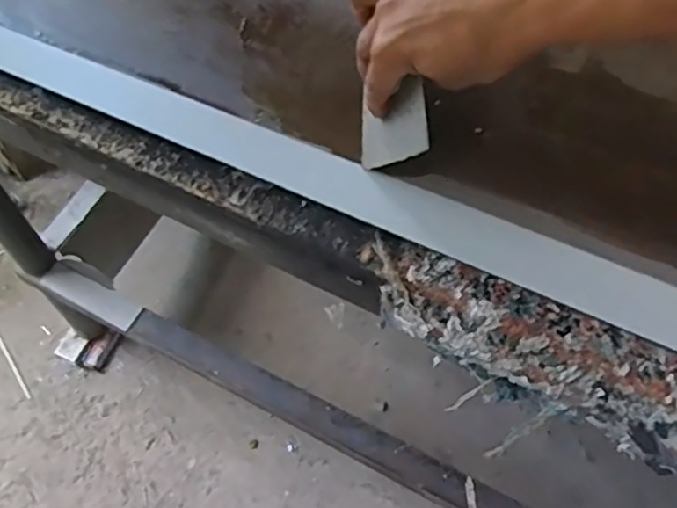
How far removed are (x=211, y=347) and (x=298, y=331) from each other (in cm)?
37.5

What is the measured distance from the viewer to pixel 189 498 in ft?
4.116

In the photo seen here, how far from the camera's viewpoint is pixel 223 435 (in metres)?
1.322

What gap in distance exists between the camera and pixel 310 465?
1291 mm

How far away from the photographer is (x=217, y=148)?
0.486m

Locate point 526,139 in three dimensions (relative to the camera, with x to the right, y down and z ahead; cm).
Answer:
(13.5, -8.3, 45.7)

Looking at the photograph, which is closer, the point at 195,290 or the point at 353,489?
the point at 353,489

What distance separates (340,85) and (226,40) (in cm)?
10.6

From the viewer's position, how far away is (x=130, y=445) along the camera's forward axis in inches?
51.84

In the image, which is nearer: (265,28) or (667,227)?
(667,227)

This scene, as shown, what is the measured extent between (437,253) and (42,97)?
1.197 ft

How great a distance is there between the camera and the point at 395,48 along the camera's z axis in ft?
1.207

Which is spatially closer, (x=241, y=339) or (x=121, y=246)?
(x=121, y=246)

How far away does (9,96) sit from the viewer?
536mm

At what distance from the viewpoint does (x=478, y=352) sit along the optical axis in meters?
0.430

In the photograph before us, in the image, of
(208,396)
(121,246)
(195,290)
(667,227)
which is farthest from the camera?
(195,290)

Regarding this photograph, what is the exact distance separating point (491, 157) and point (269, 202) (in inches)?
6.63

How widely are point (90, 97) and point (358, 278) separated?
0.274 meters

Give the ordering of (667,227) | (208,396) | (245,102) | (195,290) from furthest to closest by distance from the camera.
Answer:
1. (195,290)
2. (208,396)
3. (245,102)
4. (667,227)

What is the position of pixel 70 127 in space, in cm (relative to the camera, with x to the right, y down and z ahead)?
(-22.7, -10.8, 51.4)

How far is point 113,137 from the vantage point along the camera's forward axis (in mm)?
509

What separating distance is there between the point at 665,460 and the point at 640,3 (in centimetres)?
28.5

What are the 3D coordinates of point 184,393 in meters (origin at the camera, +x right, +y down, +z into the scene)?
(-0.342, 0.308, 1.366)
